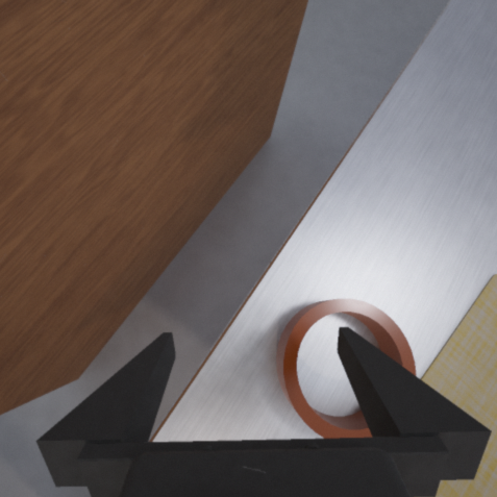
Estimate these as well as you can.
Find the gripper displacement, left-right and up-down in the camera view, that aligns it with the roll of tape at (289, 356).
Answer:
24 mm right / 27 mm down
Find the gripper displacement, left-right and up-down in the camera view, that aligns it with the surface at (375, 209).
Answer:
110 mm right / 56 mm up
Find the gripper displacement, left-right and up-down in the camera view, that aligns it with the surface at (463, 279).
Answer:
183 mm right / 1 mm up
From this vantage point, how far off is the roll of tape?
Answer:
roughly 183 mm
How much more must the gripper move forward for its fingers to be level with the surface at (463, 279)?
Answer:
roughly 83 mm
